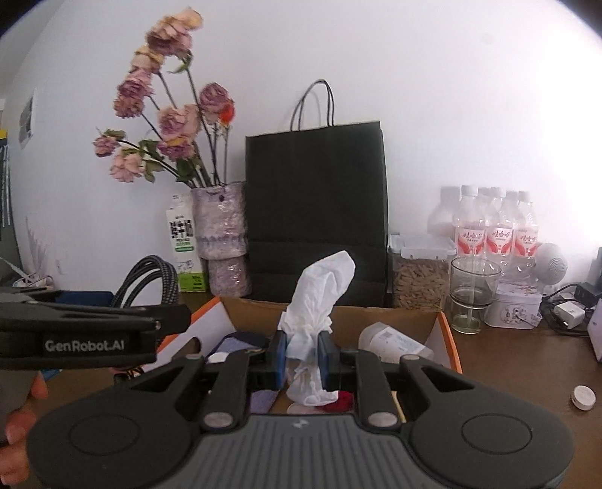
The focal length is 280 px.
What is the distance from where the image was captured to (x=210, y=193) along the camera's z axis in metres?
0.501

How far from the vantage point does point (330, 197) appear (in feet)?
1.471

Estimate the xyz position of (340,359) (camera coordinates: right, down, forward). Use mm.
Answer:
(14, 32, 98)

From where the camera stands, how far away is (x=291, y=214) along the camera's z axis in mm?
485

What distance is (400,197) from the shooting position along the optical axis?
0.512 metres

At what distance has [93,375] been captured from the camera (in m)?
0.333

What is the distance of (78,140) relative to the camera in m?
0.775

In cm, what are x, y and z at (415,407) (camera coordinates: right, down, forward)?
(3.2, 3.9, 6.8)

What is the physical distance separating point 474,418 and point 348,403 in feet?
0.609

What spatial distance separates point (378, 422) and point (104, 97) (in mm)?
1155

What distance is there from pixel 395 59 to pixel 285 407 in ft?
2.014

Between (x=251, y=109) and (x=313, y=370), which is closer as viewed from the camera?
(x=313, y=370)

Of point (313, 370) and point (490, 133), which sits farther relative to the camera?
point (490, 133)

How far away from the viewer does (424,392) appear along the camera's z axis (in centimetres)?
6.4

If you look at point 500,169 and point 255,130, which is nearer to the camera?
point 500,169

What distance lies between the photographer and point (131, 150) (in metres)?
0.445

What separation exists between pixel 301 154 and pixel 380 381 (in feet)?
1.451

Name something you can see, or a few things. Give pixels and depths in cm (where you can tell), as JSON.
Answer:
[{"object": "crumpled white tissue", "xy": [320, 293], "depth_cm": 15.2}, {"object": "cardboard box", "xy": [338, 314]}]
